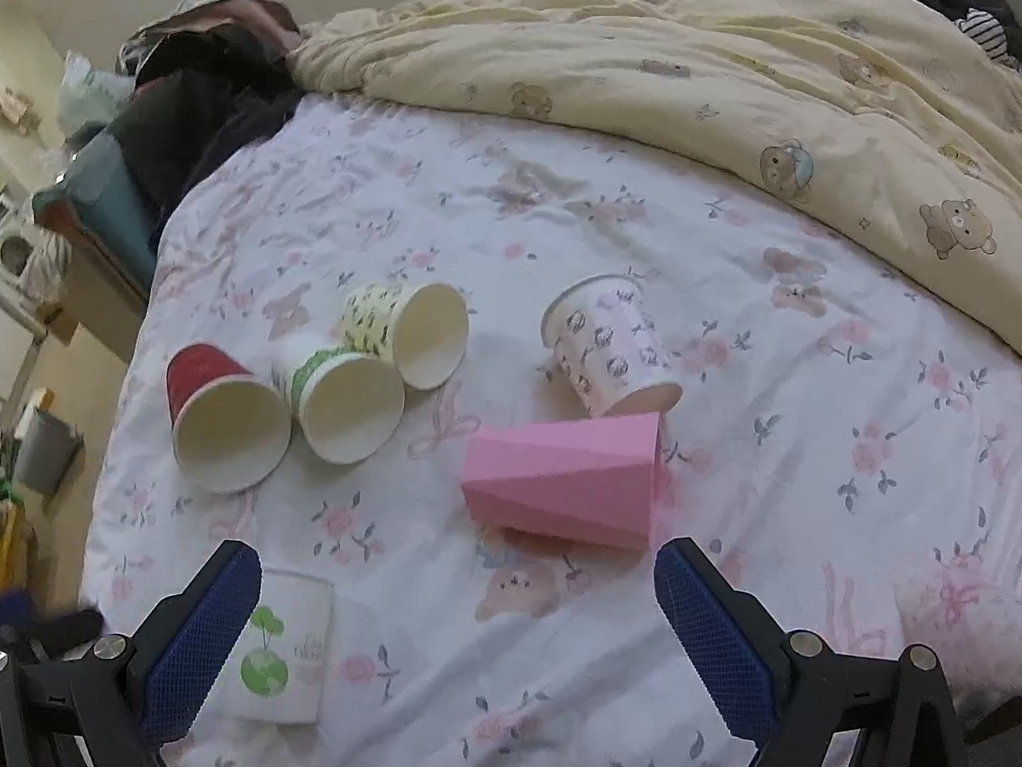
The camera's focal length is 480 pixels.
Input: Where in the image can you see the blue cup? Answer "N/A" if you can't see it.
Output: N/A
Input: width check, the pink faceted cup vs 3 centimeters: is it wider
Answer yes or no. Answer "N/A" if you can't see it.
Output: yes
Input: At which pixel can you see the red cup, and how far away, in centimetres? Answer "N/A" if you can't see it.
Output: (x=223, y=423), 30.2 centimeters
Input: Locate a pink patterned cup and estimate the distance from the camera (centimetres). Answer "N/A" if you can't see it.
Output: (x=611, y=349), 24.2 centimeters
